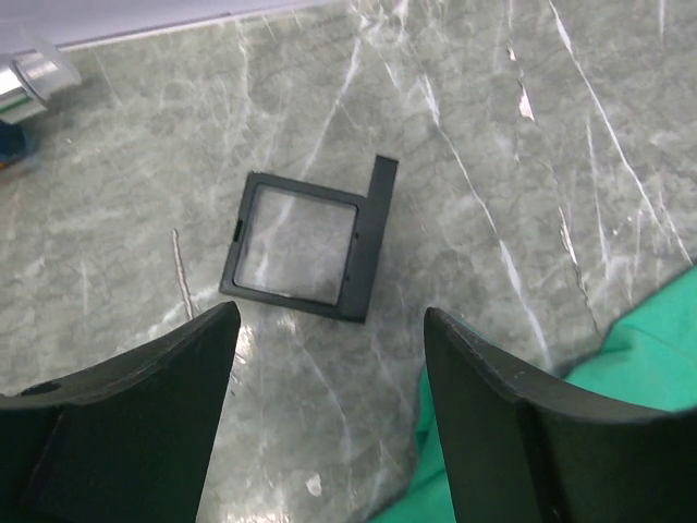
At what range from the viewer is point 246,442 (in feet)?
0.743

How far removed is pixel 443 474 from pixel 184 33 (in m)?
0.284

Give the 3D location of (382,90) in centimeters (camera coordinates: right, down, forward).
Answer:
(2.1, -10.4, 25.5)

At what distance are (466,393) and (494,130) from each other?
204 mm

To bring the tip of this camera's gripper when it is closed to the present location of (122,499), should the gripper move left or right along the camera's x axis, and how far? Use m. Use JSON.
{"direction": "left", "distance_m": 0.035}

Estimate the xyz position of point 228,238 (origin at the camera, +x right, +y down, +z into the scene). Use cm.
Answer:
(-6.6, -1.5, 23.8)

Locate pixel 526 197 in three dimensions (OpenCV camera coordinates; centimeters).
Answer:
(10.7, -4.0, 25.4)

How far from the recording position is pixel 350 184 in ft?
0.809

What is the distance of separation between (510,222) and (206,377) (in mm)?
198

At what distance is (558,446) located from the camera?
5.5 cm

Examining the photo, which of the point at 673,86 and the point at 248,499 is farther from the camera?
the point at 673,86

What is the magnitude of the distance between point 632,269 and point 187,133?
0.900ft

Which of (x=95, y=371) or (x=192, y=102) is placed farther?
(x=192, y=102)

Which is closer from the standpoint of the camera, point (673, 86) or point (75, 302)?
point (75, 302)

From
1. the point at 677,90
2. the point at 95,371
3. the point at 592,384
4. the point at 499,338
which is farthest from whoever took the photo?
the point at 677,90

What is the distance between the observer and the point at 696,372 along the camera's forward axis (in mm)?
235

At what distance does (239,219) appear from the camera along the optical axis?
0.238 m

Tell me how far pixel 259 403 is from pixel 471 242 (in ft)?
0.490

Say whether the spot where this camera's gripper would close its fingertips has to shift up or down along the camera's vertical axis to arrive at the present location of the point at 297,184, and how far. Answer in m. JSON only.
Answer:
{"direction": "up", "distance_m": 0.063}

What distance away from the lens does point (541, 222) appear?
0.830ft

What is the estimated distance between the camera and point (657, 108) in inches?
10.54

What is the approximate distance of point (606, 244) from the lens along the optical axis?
10.02 inches

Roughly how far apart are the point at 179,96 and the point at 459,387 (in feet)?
0.746

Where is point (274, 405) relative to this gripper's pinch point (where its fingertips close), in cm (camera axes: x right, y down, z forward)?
(-3.3, 5.9, 8.0)

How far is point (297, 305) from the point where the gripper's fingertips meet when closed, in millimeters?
90

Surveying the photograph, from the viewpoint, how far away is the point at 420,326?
0.789 feet

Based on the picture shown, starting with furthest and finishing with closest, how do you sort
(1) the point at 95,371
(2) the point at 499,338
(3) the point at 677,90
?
1. (3) the point at 677,90
2. (2) the point at 499,338
3. (1) the point at 95,371
